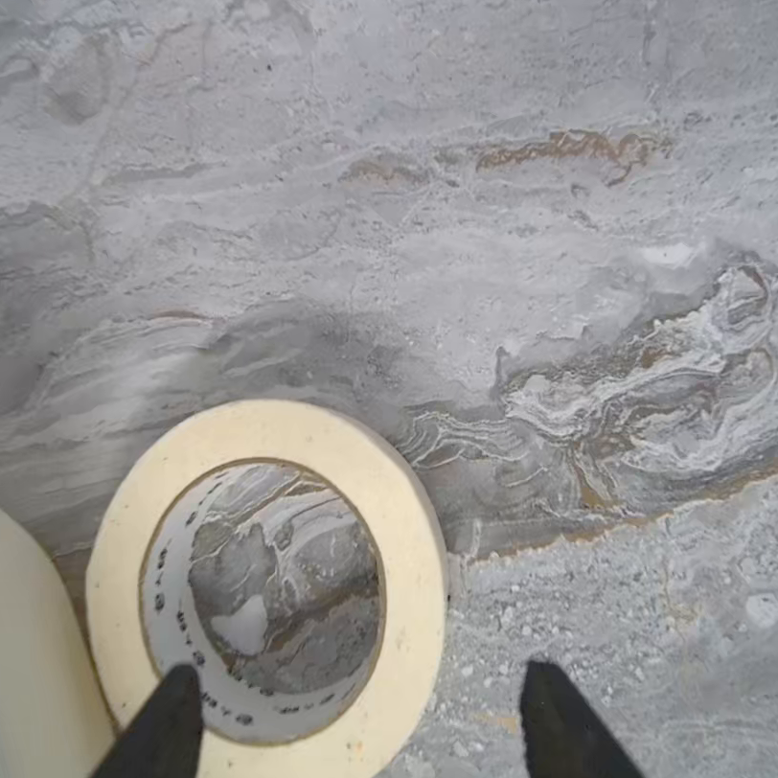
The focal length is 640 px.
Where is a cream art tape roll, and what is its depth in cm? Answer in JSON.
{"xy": [279, 774], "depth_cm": 19.2}
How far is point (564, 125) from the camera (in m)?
0.25
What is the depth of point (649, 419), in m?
0.23
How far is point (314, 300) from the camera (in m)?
0.25
